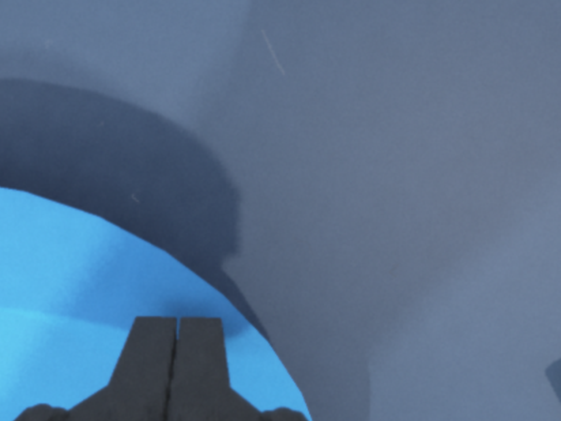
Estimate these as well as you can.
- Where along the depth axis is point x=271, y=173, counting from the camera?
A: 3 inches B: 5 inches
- B
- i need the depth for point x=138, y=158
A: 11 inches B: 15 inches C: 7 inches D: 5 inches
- D
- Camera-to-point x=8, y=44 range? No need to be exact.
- 5 inches.
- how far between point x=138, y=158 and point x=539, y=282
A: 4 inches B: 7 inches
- A
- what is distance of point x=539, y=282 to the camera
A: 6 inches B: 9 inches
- A
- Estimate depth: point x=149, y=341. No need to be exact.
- 5 inches.
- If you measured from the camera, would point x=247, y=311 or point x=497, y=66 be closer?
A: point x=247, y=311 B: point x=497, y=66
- B
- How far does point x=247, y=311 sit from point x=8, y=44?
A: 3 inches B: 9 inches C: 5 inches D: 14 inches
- A
